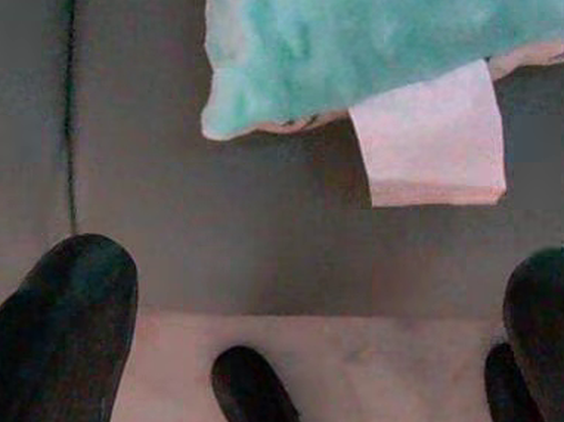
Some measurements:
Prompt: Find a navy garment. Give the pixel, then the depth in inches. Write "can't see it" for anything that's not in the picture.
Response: can't see it

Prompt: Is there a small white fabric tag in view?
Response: Yes

